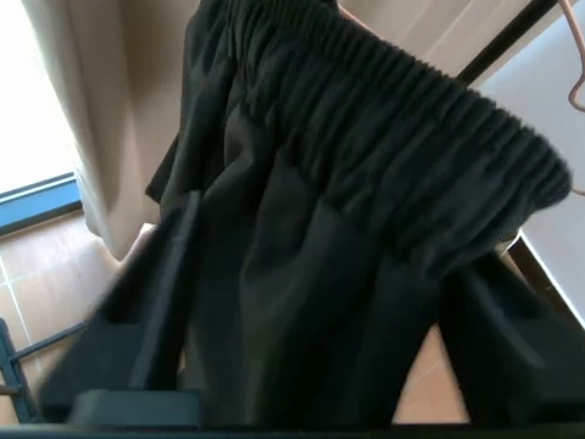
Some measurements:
Prompt: In this image, is pixel (20, 329) over 2 meters away from the camera? Answer in JSON.
Response: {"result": false}

Prompt: How far does pixel (98, 78) sit from pixel (45, 238) (metres)? Answer in JSON.
Response: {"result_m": 0.771}

Prompt: Estimate how far from the lens pixel (144, 120) is. I need it in metres. Answer in JSON.
Response: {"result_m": 0.735}

